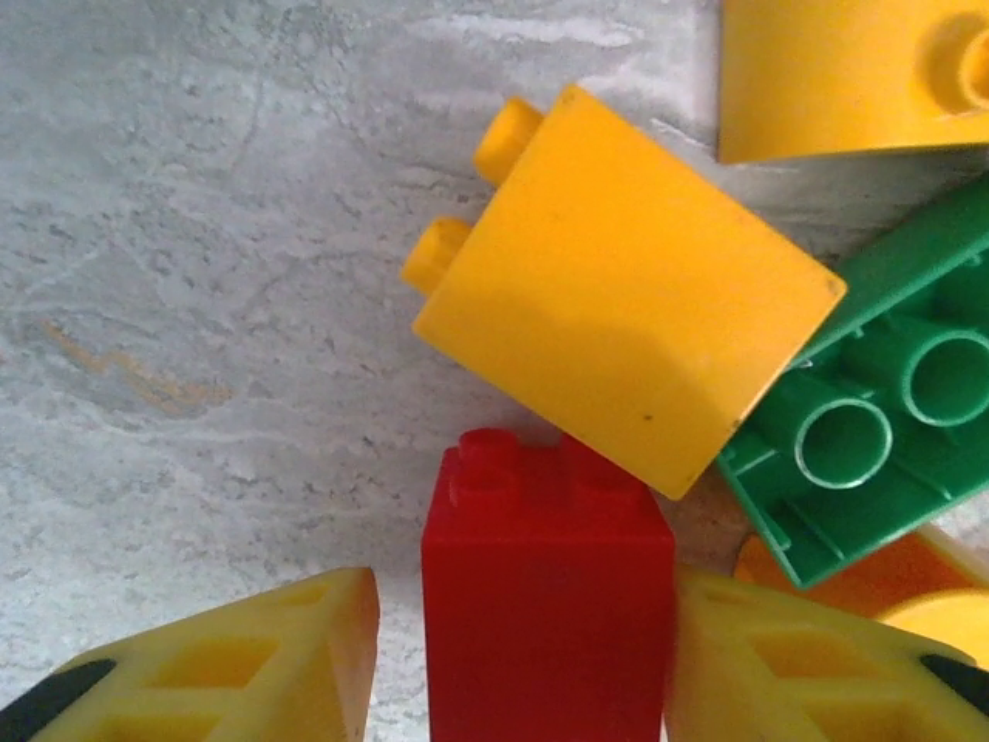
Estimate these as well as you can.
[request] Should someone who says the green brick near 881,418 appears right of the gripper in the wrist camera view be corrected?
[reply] no
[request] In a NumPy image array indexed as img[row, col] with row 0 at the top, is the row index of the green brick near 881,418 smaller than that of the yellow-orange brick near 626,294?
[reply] no
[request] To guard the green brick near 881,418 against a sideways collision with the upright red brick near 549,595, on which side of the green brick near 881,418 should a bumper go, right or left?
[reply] left
